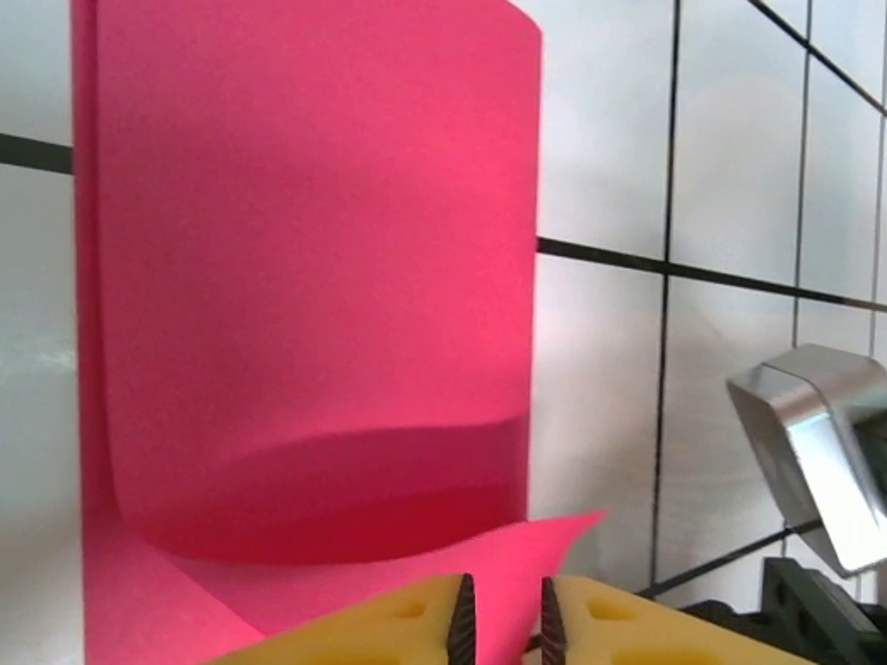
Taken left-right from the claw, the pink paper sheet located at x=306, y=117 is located 4 centimeters to the left.
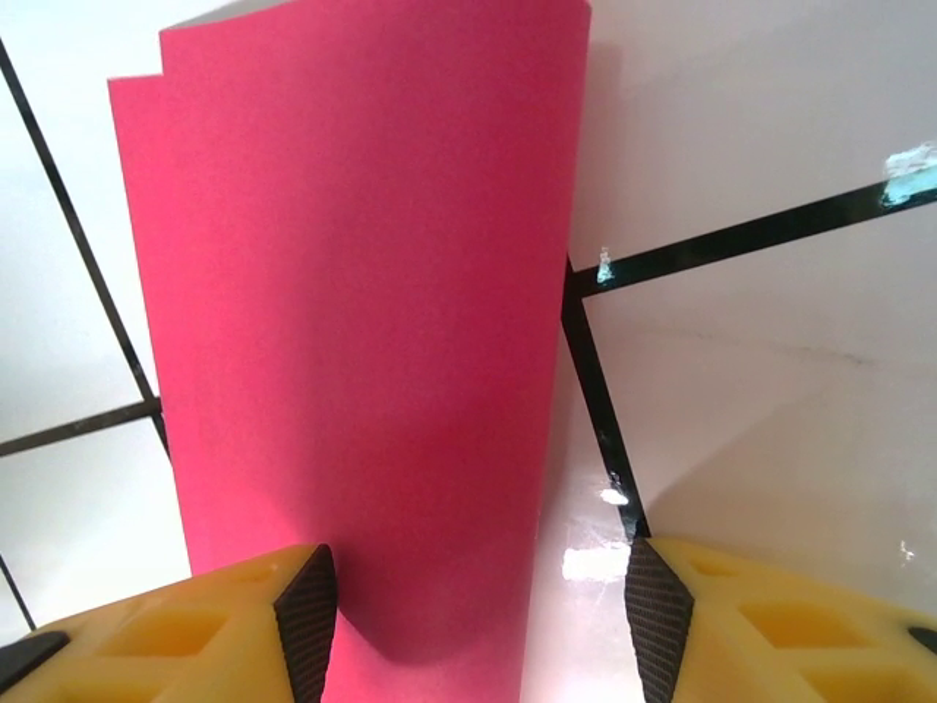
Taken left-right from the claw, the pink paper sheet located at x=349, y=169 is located 2 centimeters to the left.
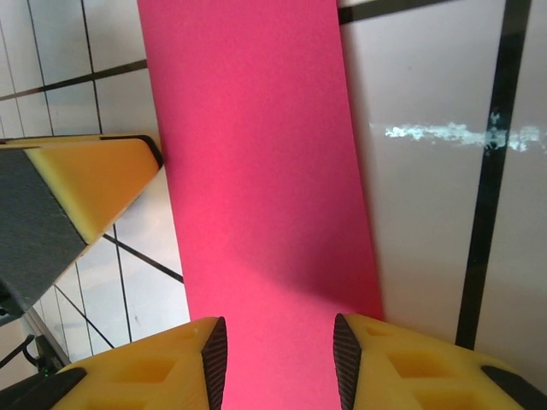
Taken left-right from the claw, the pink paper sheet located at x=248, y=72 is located 1 centimeter to the left.
